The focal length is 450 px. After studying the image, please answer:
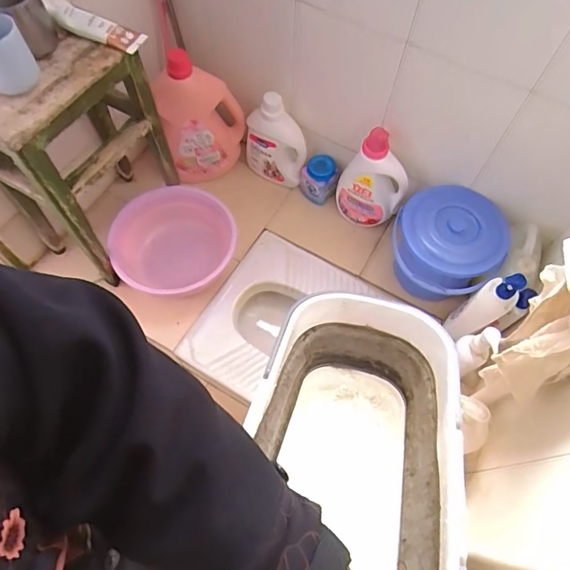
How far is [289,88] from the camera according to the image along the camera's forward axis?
4.139ft

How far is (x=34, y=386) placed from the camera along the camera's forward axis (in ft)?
0.603

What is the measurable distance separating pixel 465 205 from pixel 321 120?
0.499m

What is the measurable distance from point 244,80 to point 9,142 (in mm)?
1092

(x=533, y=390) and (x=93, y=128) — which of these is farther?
(x=93, y=128)

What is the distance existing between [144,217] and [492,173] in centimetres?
88.6

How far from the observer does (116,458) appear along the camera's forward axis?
192mm

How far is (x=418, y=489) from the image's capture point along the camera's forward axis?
58.1 cm

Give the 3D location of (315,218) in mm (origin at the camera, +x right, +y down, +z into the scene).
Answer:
(91, -195, 1314)

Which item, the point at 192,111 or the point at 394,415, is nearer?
the point at 394,415

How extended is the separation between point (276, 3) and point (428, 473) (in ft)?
4.113

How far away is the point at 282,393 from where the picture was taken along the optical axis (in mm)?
652

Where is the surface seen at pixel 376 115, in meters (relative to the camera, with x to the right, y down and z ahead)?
(0.248, -0.460, 1.221)

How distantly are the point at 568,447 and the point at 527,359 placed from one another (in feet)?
0.447

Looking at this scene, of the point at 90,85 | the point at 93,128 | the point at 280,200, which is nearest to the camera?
the point at 90,85

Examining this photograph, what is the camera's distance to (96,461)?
193 mm

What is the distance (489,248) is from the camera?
1001mm

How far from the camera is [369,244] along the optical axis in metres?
1.282

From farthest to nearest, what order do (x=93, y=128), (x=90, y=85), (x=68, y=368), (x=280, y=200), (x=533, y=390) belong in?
(x=280, y=200)
(x=93, y=128)
(x=90, y=85)
(x=533, y=390)
(x=68, y=368)

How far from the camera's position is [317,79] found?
120.7 cm

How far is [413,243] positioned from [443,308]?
0.226 meters

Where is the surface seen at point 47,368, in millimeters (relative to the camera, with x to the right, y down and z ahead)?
(-97, 34, 182)

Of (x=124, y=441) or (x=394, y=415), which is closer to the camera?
(x=124, y=441)
